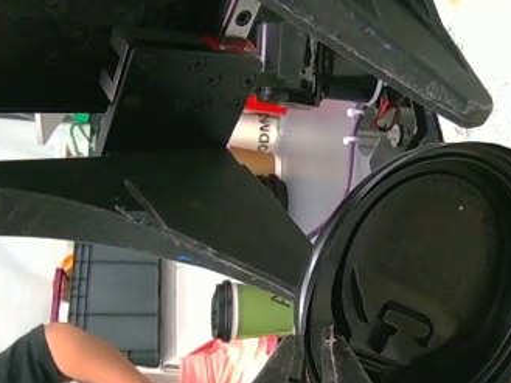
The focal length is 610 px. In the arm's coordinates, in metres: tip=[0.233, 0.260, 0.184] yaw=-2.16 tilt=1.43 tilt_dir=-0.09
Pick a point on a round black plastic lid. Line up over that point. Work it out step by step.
Round black plastic lid: pixel (437, 267)
Going straight down, the gripper lands at: (485, 348)
Gap right in the picture ~ -0.001 m
Gap up in the picture ~ 0.021 m
Picture right, in the arm's axes = (cos(yaw), sin(yaw)) = (cos(-2.16), sin(-2.16)) = (-0.556, -0.831)
Picture up, in the arm's axes = (-sin(yaw), cos(yaw)) = (0.831, -0.556)
Move = gap right * picture right + gap up * picture up = -0.001 * (-0.556, -0.831) + 0.021 * (0.831, -0.556) = (0.018, -0.011) m
New position = tip + move = (0.233, 0.260) + (0.018, -0.011) = (0.251, 0.249) m
Length of the move = sqrt(0.018**2 + (-0.011)**2) = 0.021 m
Lined up already (within 0.02 m)? 0.021 >= 0.02, so no
